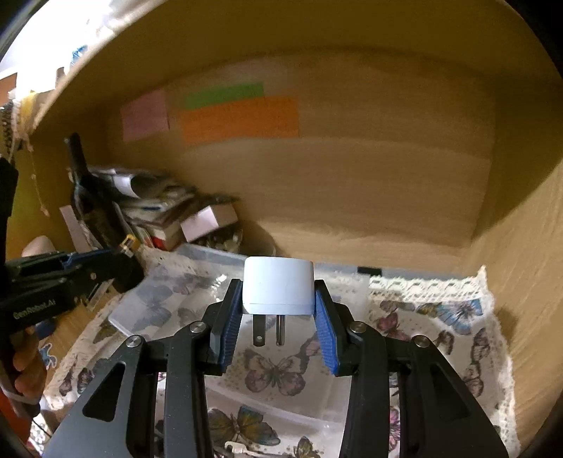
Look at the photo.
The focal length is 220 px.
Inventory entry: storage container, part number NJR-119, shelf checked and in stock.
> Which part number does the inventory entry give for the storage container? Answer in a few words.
NJR-119
> is the spot near column 278, row 285 more distant from the lens than the spot at pixel column 335, row 88
True or false?
False.
> Could you estimate how far the butterfly-print cloth near column 440, row 328 is from the camera?
208 millimeters.
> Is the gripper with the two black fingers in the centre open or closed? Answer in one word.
Open
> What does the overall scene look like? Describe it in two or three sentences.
A gripper with two black fingers reaches over a pale, open container on a lace-edged cloth printed with butterflies. Behind it is a curved wooden wall with some coloured paper notes on it, and a dark bottle and a cluttered pile of items sit to the left. Part of another black device shows at the left edge.
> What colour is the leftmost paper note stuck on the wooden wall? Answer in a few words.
Pink
> how far the spot near column 278, row 285 from the butterfly-print cloth near column 440, row 328
261 millimeters.
